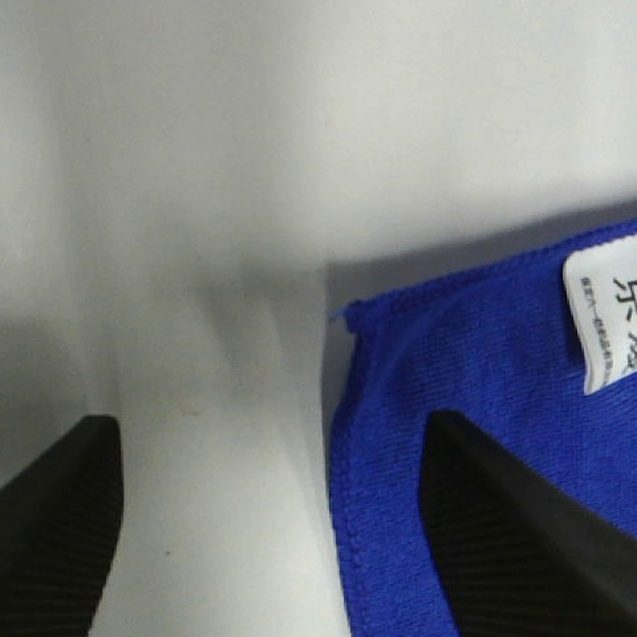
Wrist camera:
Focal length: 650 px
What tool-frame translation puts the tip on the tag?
Right 3.0 in, up 0.7 in, forward 1.0 in
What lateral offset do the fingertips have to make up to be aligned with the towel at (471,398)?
Right 1.8 in
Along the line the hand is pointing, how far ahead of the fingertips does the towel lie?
Approximately 0.9 in
